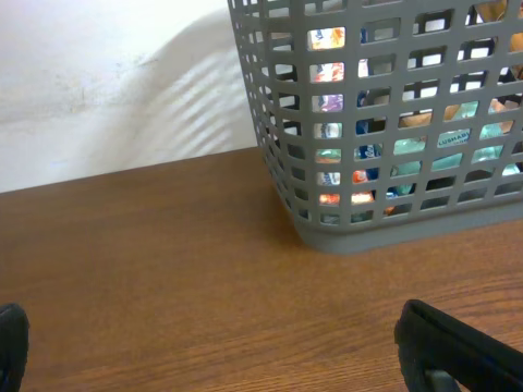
Distance from the claw tips to the basket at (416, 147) is estimated at 26 cm.
